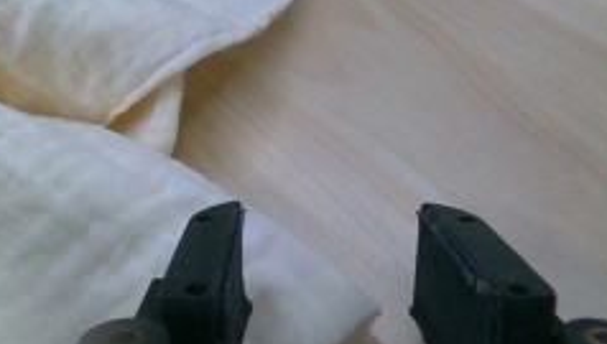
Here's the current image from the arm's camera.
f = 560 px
- pixel (317, 281) distance from lens: 9.2 cm
- pixel (243, 179) distance from lens: 15.2 cm
- pixel (345, 87) distance from lens: 16.2 cm
- pixel (570, 143) distance from lens: 13.5 cm
- pixel (457, 238) distance from lens: 8.5 cm
- pixel (592, 164) distance from lens: 13.0 cm
